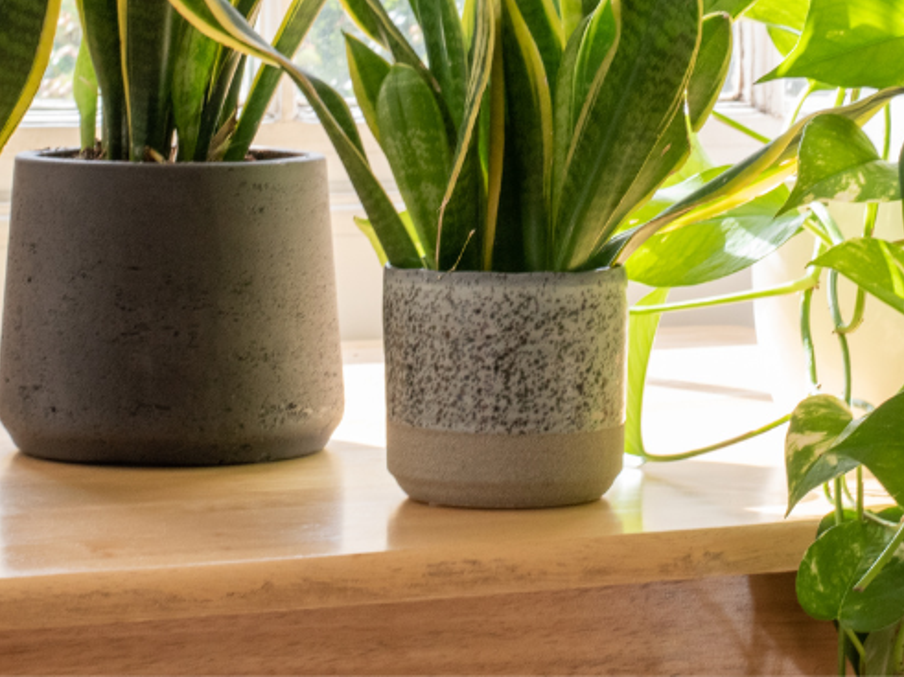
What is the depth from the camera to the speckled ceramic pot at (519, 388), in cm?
200.9
